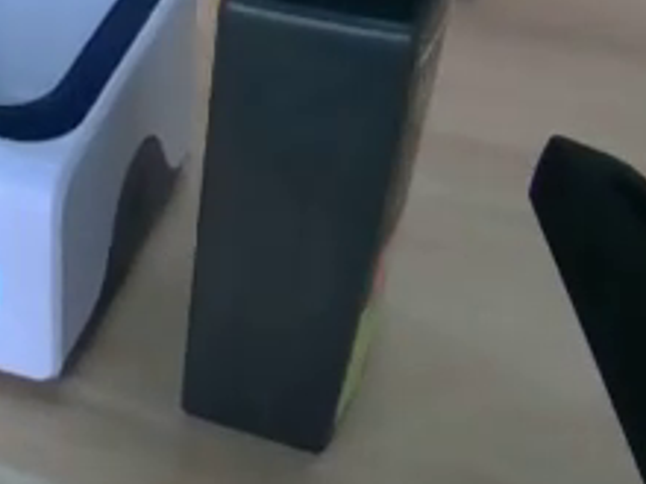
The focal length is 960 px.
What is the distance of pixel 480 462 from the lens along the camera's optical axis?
0.758ft

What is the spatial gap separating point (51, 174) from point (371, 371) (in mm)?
98

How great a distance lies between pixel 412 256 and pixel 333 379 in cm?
8.6

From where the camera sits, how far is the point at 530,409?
24.6 centimetres

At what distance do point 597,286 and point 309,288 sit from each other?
8.1 centimetres

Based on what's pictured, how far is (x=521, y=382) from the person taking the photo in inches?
9.96

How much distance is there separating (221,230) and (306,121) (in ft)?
0.101

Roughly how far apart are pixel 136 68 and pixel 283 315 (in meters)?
0.073

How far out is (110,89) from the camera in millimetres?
215

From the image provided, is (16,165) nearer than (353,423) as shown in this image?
Yes

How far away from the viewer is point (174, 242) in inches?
10.76

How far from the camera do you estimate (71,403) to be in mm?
222

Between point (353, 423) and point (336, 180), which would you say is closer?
point (336, 180)

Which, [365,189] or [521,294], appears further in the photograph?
[521,294]

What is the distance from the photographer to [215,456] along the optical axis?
8.60 inches

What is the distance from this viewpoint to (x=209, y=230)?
18.6 cm

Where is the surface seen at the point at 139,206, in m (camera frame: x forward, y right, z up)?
(0.252, -0.049, 0.009)

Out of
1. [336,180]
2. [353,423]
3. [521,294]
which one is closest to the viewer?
[336,180]

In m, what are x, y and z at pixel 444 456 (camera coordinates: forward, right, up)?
(0.230, 0.026, -0.048)

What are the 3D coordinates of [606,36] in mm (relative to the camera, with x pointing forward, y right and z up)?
(416, 109, 82)

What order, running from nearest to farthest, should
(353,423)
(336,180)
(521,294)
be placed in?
(336,180) < (353,423) < (521,294)

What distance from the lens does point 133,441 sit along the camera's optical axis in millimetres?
217

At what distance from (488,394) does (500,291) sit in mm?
40
